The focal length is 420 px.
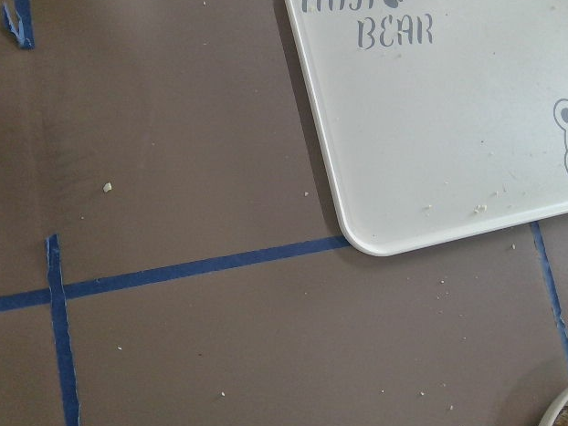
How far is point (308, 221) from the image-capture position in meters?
0.33

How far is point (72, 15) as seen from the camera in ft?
1.02

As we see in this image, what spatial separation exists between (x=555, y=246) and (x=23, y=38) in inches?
18.45

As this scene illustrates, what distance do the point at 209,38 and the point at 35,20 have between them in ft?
0.41

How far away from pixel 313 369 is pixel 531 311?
0.20 m

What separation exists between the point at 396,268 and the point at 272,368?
0.13 m

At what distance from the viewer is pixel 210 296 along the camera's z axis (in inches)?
11.84

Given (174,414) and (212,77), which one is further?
(212,77)

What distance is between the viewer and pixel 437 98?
381 millimetres

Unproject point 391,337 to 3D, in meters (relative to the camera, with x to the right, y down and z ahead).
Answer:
(0.084, 0.098, 0.331)

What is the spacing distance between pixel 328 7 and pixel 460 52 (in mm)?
133

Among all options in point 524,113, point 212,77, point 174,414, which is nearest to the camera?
point 174,414

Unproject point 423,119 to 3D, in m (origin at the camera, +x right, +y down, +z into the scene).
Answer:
(0.122, -0.082, 0.373)

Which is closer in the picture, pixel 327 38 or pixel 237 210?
pixel 237 210

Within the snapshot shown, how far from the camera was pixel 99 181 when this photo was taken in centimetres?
29.4

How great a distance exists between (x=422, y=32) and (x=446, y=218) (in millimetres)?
174

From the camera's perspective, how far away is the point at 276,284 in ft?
1.03

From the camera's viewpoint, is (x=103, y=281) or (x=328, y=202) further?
(x=328, y=202)

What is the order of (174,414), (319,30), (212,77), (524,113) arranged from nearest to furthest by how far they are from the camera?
(174,414)
(212,77)
(319,30)
(524,113)

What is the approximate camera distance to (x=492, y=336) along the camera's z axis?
356 millimetres

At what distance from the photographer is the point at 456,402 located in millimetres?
336

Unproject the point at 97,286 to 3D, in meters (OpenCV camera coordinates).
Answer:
(-0.124, 0.049, 0.283)

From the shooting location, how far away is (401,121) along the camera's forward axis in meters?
0.37
